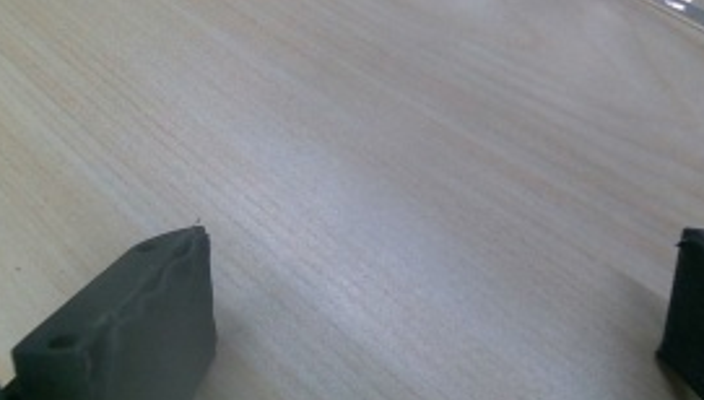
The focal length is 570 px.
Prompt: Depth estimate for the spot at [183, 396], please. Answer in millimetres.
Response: 82 mm

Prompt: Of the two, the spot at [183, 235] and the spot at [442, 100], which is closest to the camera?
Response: the spot at [183, 235]

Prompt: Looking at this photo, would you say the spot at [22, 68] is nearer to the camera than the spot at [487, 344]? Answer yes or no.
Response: no

